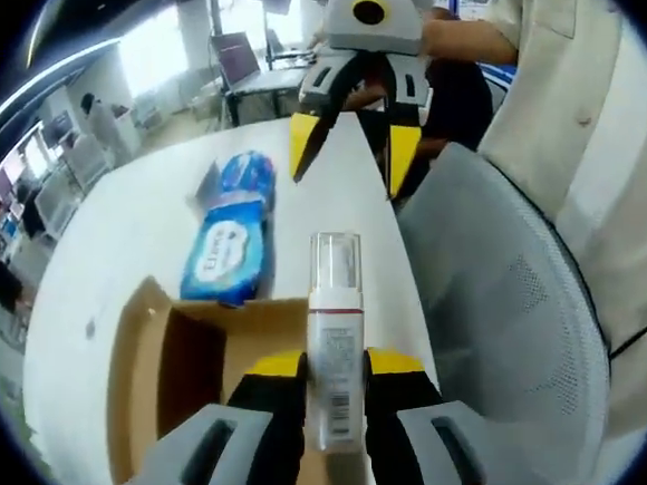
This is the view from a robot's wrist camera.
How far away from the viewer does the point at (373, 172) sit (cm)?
45.9cm
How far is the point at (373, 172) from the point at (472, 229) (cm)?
25.7cm
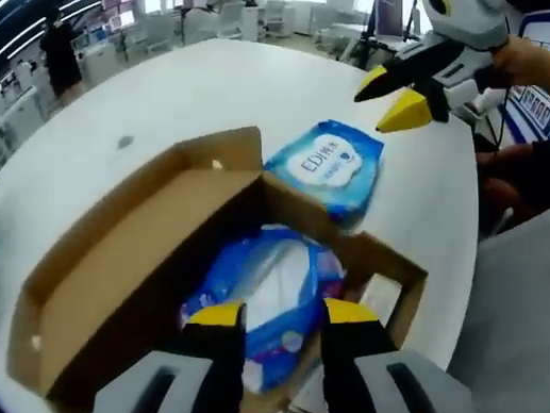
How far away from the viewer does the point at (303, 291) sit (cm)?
15.0cm
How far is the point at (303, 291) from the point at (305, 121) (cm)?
31.9cm
